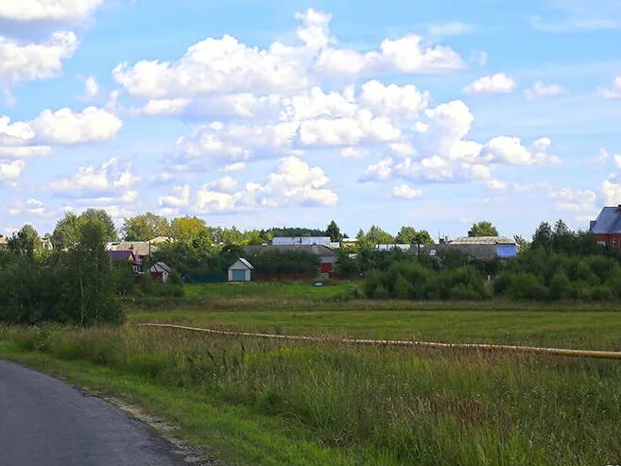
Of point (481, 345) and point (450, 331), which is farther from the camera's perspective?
point (450, 331)

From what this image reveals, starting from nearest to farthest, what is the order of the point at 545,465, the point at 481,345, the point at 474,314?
the point at 545,465 → the point at 481,345 → the point at 474,314

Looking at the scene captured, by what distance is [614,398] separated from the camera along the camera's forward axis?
1291cm

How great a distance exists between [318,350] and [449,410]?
856cm

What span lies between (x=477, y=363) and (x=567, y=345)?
461cm

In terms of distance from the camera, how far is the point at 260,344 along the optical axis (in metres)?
23.2

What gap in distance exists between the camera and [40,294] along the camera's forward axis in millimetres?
50398

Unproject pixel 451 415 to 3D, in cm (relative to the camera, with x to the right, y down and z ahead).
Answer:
(181, 235, 1196)

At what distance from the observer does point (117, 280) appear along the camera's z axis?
44.8m

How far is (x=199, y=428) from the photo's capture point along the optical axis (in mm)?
14739

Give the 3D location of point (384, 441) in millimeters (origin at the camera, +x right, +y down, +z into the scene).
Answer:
(986, 2803, 12422)

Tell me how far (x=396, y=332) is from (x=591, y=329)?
11.1 metres

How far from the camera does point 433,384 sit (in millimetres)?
15506

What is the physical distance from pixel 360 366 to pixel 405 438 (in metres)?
6.21

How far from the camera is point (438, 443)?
1111cm

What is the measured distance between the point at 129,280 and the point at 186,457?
3785 centimetres

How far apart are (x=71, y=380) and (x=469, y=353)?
1189 cm

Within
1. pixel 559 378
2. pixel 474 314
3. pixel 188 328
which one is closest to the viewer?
pixel 559 378

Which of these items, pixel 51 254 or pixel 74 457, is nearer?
pixel 74 457

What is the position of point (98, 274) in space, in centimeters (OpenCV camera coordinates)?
(-1020, 201, 4389)

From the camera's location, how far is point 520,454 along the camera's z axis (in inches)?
392

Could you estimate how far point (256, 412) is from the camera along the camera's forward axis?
16.7 m

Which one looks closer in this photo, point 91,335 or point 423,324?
point 91,335
